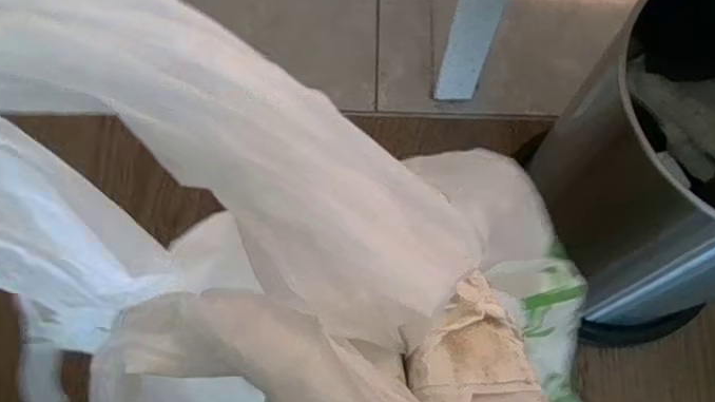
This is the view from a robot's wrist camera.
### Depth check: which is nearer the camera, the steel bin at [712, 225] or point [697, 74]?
steel bin at [712, 225]

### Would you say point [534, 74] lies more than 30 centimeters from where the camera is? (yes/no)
yes

